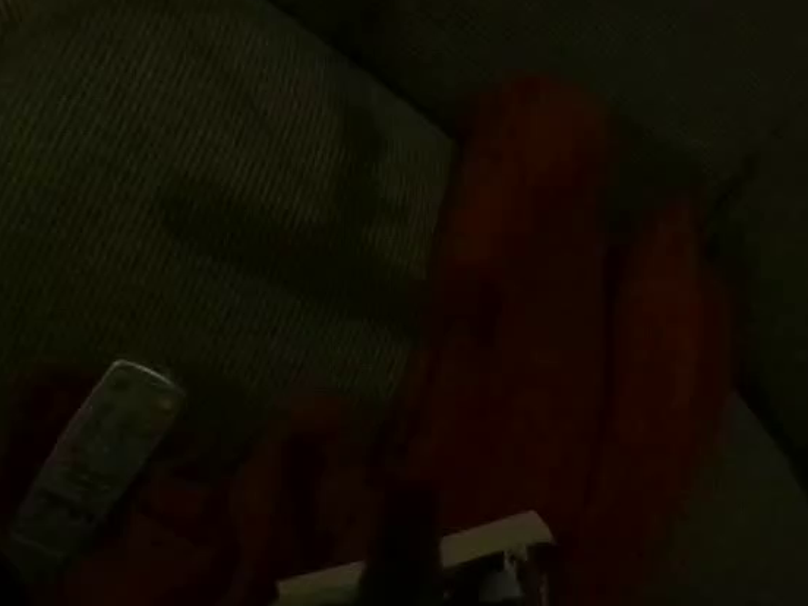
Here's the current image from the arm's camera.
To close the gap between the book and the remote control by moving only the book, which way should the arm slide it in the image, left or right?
left
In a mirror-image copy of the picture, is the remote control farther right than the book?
yes
